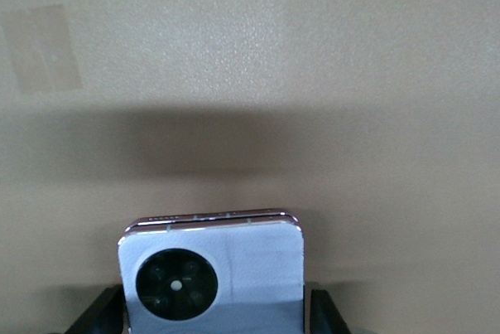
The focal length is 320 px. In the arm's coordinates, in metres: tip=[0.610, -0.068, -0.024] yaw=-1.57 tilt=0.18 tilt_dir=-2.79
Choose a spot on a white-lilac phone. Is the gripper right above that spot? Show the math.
White-lilac phone: pixel (215, 292)
Spot straight below the gripper: (217, 296)
Error right in the picture ≈ 0.000 m
Error up in the picture ≈ 0.023 m
Picture right, in the arm's axes = (cos(yaw), sin(yaw)) = (cos(-1.57), sin(-1.57)) = (0.001, -1.000)
Picture up, in the arm's axes = (-sin(yaw), cos(yaw)) = (1.000, 0.001)
Move = error right * picture right + error up * picture up = 0.000 * (0.001, -1.000) + 0.023 * (1.000, 0.001) = (0.023, 0.000) m
Target = tip + move = (0.610, -0.068) + (0.023, 0.000) = (0.633, -0.068) m
Distance to move = sqrt(0.023^2 + 0.000^2) = 0.023 m
Lined up (within 0.02 m)? 0.023 >= 0.02, so no
